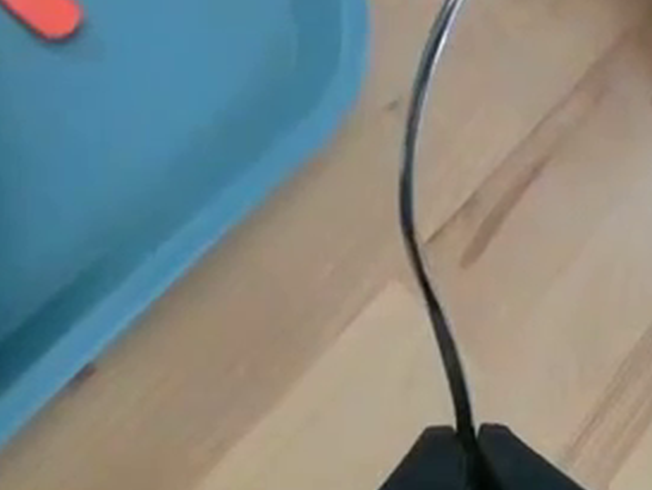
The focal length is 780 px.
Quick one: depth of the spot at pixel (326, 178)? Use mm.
281mm.

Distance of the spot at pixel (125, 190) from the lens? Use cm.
26cm.

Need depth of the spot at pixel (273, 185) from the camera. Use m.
0.26m.

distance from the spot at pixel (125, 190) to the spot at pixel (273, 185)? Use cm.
5cm.

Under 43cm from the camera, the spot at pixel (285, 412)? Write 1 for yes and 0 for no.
1

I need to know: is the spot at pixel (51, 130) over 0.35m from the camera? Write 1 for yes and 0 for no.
0

